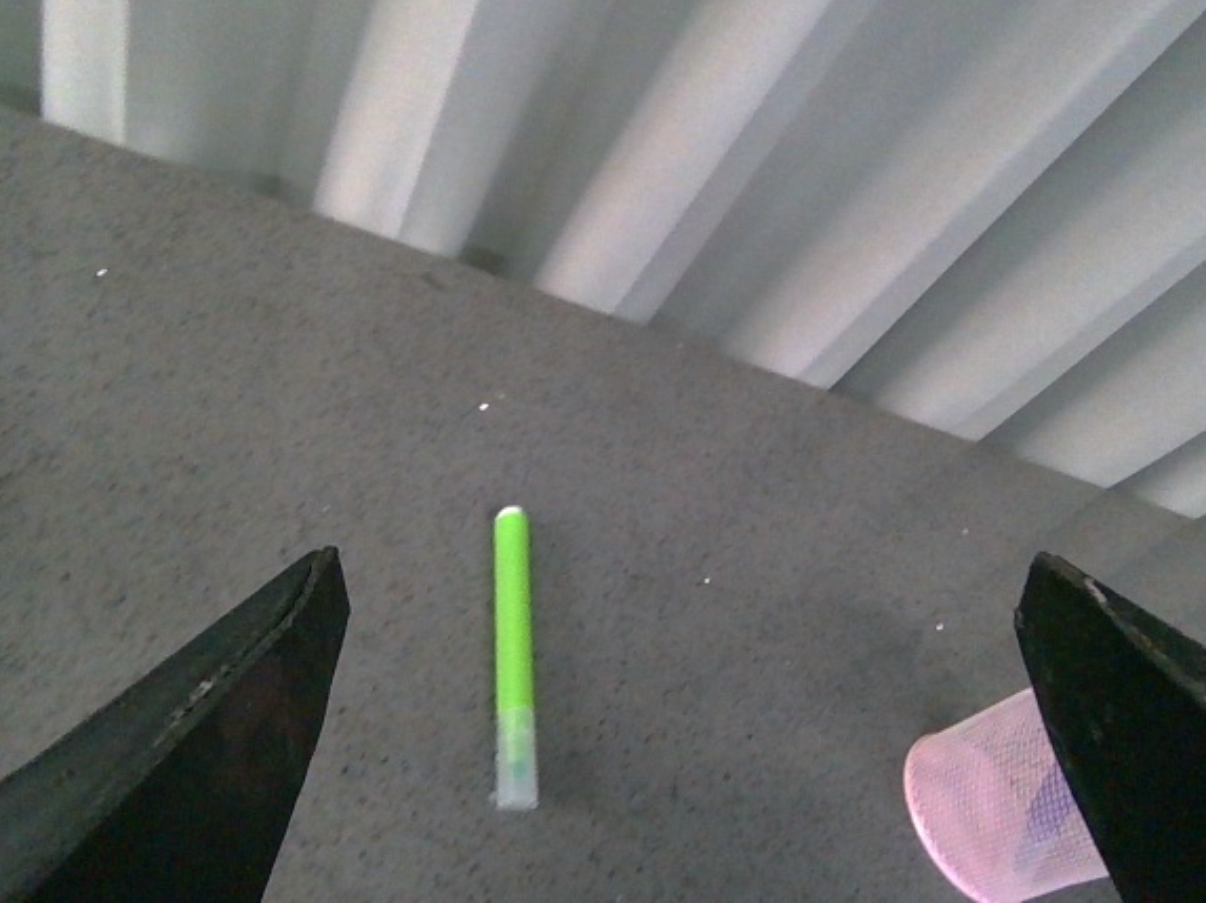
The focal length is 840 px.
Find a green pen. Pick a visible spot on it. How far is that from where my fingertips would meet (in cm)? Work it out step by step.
Where the fingertips would meet: at (673, 587), depth ≈ 10.2 cm
Green pen: at (518, 775), depth ≈ 31.9 cm
Forward = object depth − fingertip depth = 31.9 − 10.2 = 21.7 cm
Right of the fingertips ≈ -4.0 cm
Down from the fingertips ≈ 11.8 cm
Straight-line distance = √(forward² + right² + down²) = √(21.7² + (-4.0)² + 11.8²) = 25.0 cm
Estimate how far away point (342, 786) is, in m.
0.297
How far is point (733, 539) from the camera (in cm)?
47.7
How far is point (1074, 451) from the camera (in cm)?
73.3
